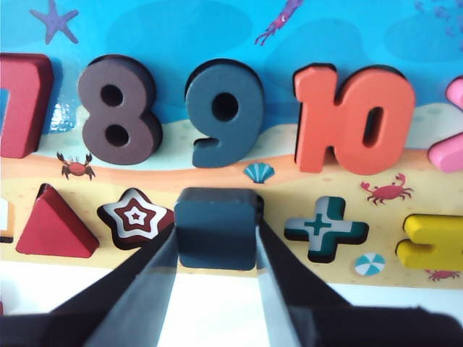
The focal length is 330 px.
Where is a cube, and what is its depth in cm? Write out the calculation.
Position in the image: (218, 226)
Opposite edges: (216, 269), (219, 188)
Size in pixels = √((219 − 216)² + (269 − 188)²) = 81 px
Real size ≈ 3.3 cm
Distance = focal length × real size / size in pixels = 330 × 3.3 / 81 = 13.4 cm
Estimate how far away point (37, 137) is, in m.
0.127
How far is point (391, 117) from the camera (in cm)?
11.1
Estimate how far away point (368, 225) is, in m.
0.138
